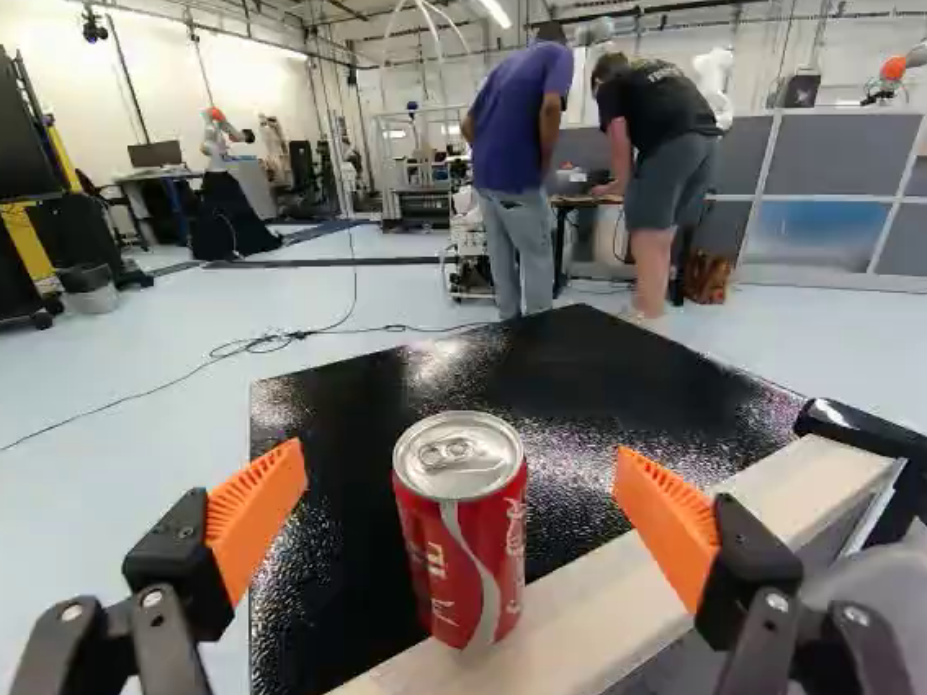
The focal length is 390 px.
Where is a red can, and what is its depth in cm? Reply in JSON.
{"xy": [465, 558], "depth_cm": 15.4}
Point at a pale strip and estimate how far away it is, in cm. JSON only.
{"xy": [581, 638], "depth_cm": 19.0}
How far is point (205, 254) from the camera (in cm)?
495.2
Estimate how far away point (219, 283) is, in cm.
395.8
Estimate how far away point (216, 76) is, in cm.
620.8
